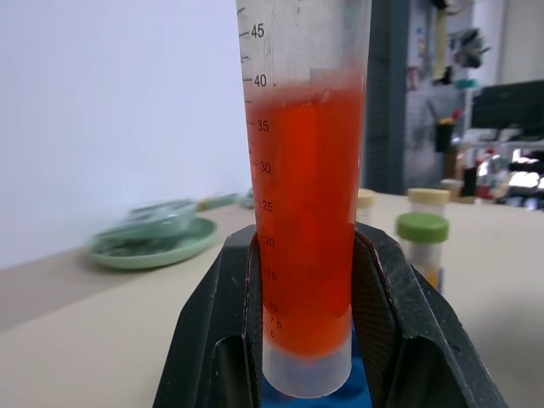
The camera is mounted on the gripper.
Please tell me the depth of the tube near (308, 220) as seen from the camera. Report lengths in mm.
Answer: About 78mm.
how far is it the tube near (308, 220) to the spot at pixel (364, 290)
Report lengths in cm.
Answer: 2.1cm
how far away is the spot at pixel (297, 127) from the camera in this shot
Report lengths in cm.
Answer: Somewhere near 7.4cm.
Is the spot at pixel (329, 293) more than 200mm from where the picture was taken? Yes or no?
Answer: No
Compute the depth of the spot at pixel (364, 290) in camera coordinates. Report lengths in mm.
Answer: The camera is 78mm from the spot at pixel (364, 290).
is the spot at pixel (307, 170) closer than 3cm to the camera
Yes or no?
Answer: No
